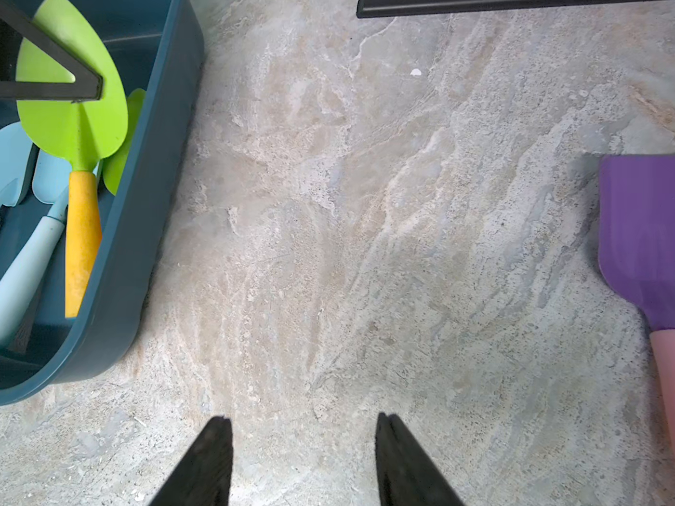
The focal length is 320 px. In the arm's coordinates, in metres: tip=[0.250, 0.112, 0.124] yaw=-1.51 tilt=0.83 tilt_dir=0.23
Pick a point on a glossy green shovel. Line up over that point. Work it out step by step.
Glossy green shovel: pixel (76, 122)
Where the gripper would land: (329, 403)
Offset right in the image: about -0.187 m
Offset up in the image: about 0.186 m
Image right, in the arm's axes = (cos(yaw), sin(yaw)) = (cos(-1.51), sin(-1.51)) = (0.061, -0.998)
Image up, in the arm's axes = (-sin(yaw), cos(yaw)) = (0.998, 0.061)
Move = offset right * image right + offset up * image up = -0.187 * (0.061, -0.998) + 0.186 * (0.998, 0.061) = (0.174, 0.198) m
New position = tip + move = (0.250, 0.112) + (0.174, 0.198) = (0.424, 0.310) m
Length of the move = sqrt(0.174^2 + 0.198^2) = 0.264 m
Lined up already (within 0.02 m)? 0.264 >= 0.02, so no
